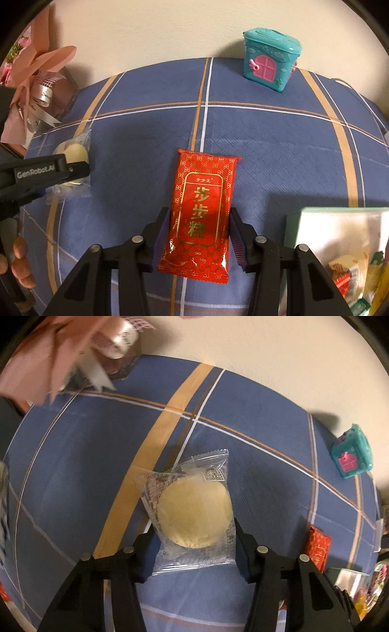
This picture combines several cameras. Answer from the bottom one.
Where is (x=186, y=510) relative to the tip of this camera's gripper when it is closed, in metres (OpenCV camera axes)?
(-0.005, -0.016, -0.031)

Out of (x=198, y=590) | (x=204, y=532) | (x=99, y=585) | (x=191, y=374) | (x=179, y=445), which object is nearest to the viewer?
(x=99, y=585)

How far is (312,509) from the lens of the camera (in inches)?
6.41

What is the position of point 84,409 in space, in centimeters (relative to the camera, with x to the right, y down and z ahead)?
(-17.2, -11.6, 16.8)

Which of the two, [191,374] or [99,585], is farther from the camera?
[191,374]

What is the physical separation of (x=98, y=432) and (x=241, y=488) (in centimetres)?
19.2

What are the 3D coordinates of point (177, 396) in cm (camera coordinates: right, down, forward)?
(-2.3, -12.2, 18.6)

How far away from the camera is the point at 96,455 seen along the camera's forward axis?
0.152 meters

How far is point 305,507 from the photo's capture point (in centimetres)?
16.2

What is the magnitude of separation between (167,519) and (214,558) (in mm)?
44

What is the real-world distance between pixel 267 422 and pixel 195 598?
0.248 metres

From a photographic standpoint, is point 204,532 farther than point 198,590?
No

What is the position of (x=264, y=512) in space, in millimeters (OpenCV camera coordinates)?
(80, 34, 155)

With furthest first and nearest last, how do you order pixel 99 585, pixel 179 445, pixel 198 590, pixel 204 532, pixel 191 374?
pixel 191 374 → pixel 179 445 → pixel 198 590 → pixel 204 532 → pixel 99 585

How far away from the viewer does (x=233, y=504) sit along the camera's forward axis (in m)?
0.154

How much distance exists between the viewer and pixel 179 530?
0.324 ft

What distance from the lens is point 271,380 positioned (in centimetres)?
20.7

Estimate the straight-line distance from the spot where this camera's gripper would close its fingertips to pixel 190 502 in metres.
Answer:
0.038

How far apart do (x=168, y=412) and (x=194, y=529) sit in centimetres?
14.9

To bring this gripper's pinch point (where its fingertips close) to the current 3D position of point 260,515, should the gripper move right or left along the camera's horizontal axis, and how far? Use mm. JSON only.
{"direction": "right", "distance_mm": 74}

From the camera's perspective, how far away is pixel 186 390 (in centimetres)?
19.2

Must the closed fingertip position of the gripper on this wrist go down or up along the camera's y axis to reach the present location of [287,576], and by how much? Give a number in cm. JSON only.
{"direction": "down", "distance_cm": 1.7}

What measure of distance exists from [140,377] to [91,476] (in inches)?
7.08

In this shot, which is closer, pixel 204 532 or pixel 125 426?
pixel 204 532

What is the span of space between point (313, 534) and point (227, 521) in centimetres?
14.4

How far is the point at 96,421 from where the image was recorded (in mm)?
164

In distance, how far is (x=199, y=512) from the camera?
9.9cm
